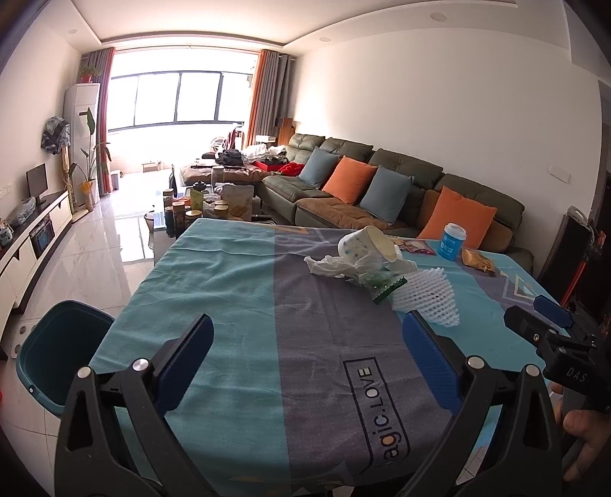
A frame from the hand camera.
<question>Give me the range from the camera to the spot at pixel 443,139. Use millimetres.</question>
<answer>1574 mm</answer>
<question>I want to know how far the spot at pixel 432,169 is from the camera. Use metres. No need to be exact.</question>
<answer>1.60 m</answer>
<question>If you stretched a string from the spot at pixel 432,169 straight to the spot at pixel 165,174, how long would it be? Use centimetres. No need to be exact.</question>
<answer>430 cm</answer>
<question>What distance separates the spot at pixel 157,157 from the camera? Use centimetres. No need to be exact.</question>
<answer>382 cm</answer>
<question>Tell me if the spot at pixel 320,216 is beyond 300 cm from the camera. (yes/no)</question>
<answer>No</answer>
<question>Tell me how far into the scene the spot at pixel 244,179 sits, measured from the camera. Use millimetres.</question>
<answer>2352 mm</answer>
